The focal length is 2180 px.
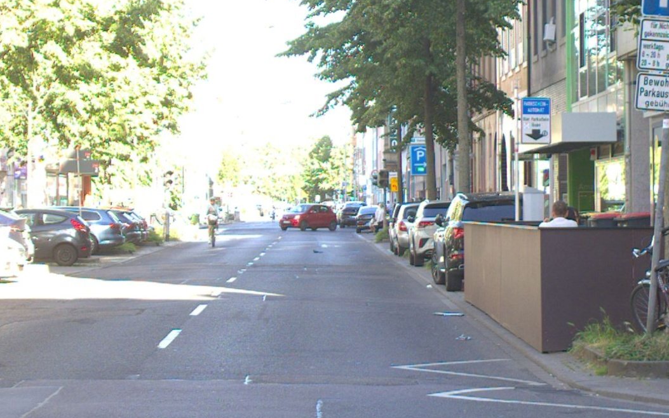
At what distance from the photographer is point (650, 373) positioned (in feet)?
60.6

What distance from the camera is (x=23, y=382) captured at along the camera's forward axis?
1944cm

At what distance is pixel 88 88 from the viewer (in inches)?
1940

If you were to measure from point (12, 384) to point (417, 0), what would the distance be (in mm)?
27063

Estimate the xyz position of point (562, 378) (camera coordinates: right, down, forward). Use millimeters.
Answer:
(2131, 1579, 20363)

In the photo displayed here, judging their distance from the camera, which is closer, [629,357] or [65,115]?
[629,357]

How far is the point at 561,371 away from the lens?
20.6 meters

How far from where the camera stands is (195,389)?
18663mm

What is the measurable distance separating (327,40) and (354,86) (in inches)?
113

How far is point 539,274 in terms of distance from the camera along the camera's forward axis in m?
24.3

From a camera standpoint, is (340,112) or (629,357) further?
(340,112)

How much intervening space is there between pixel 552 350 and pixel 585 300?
0.94 metres

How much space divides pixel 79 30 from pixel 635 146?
41.5 ft

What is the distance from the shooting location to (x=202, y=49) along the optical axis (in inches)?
3081

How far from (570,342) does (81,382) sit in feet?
17.3

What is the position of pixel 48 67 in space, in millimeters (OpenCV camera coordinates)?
(-6500, -3206, 49482)

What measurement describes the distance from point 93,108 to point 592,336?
1480 inches

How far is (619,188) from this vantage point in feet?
165

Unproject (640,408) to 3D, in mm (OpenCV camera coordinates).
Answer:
(2408, 1560, 17137)

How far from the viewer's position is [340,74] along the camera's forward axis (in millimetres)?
61464
